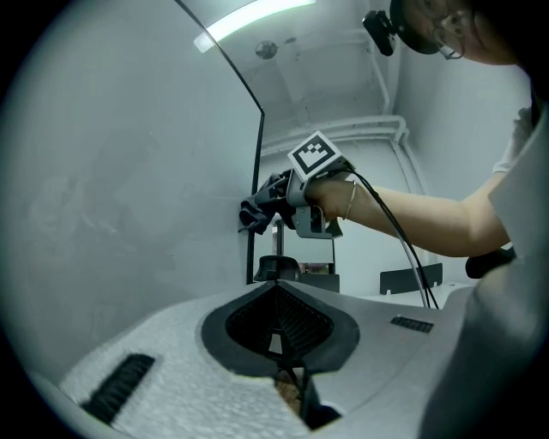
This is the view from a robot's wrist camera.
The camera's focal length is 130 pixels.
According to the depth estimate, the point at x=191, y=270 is 0.15m from the camera.
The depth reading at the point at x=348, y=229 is 1.45m.
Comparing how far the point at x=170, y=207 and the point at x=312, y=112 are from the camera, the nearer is the point at x=170, y=207.
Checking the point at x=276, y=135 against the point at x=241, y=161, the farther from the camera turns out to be the point at x=276, y=135.
